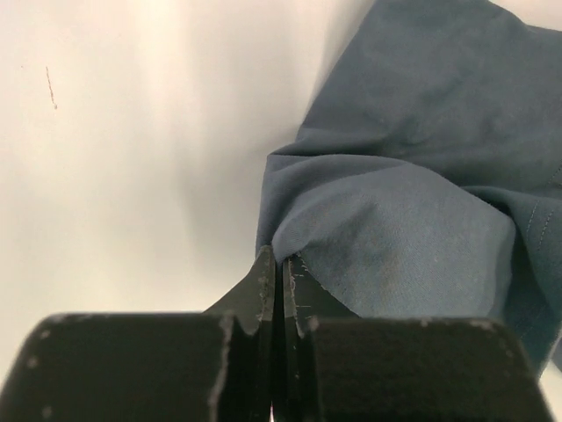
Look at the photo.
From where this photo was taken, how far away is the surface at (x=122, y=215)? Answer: 0.228 m
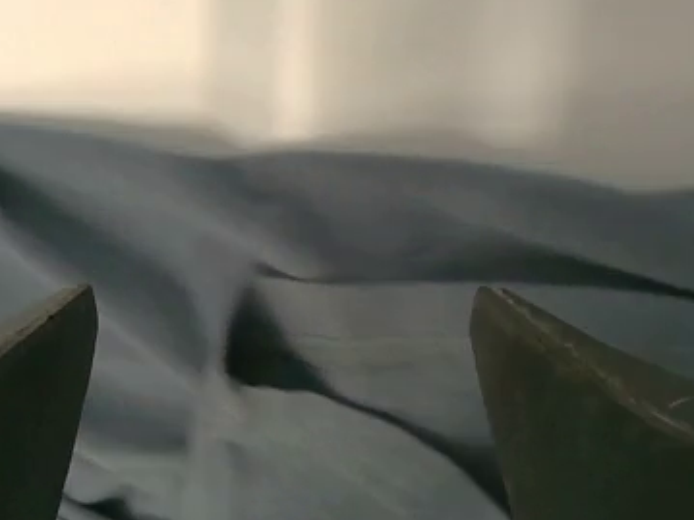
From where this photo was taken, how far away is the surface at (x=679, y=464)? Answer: 0.078 m
